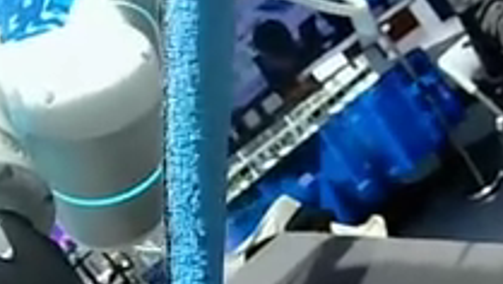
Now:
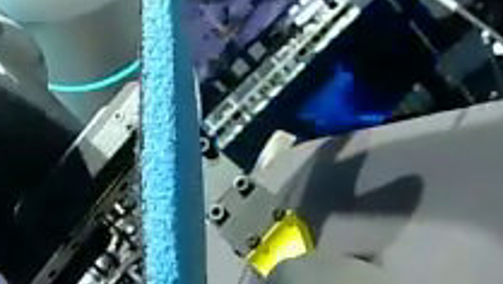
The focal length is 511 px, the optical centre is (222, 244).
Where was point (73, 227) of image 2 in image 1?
out of view
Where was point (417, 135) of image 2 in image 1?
[419, 262]
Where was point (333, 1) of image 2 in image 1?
[353, 61]
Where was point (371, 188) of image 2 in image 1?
out of view
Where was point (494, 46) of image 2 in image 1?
out of view
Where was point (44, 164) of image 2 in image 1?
out of view
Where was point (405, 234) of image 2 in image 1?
out of view
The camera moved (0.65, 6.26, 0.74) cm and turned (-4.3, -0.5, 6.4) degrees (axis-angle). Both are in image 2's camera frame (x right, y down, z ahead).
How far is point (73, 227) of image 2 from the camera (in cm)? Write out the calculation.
Match in image 1: out of view, so can't triangulate
Estimated depth ≈ 18.5 cm
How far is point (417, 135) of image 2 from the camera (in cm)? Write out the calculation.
Match in image 1: (419, 262)
Lens distortion: too large to triangulate
Estimated depth ≈ 45.0 cm
